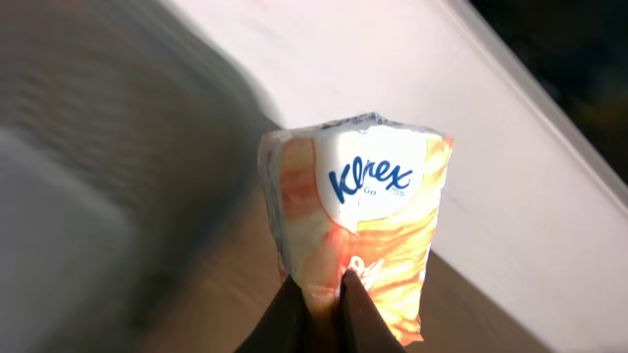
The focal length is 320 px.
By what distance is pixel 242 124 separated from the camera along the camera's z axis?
597 mm

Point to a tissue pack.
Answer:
[358,212]

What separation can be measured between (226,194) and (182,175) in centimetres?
7.2

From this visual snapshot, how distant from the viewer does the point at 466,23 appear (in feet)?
1.520

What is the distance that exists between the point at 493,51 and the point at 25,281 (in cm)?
64.5

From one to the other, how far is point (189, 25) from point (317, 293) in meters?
0.608

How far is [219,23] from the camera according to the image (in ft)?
1.795

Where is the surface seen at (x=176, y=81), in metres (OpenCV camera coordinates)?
(-0.242, -0.165, 0.548)

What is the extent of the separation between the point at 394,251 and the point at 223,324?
1.271 feet

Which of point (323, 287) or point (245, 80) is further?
point (245, 80)

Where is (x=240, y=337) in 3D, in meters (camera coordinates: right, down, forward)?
(-0.100, 0.213, 0.419)

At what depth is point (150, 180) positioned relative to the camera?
443mm

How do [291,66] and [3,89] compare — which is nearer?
[3,89]

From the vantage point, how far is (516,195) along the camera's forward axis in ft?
2.018

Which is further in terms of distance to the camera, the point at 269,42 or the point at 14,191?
the point at 269,42

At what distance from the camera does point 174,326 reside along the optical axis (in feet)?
1.245

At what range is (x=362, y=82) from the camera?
1.810 feet

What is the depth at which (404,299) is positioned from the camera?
0.104 m
